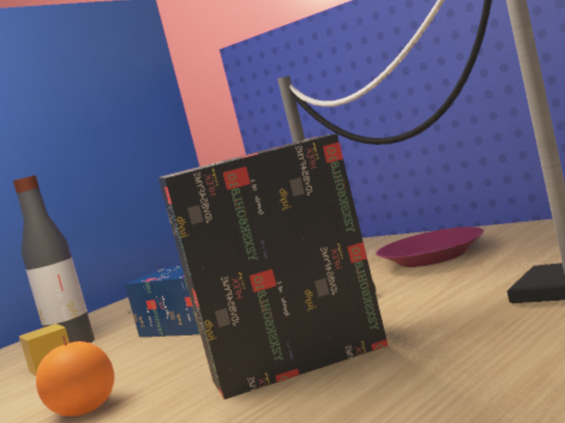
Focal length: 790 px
### Give me the depth of the bottle located at column 50, row 266. I need it in cm. Digits only.
100.8

### Depth reading at the plate located at column 431, row 245? I need it in cm. Digits only.
108.1

### What's the 3D distance the plate located at column 431, row 245 to the bottle located at column 50, row 266? I need it in cm. Digits only.
50.6

### What's the depth to the spot at column 232, row 239? I need it in cm. Digits only.
67.5

### Tell me if the spot at column 148, row 265 is farther away than the spot at column 59, row 261. (yes/no)
Yes

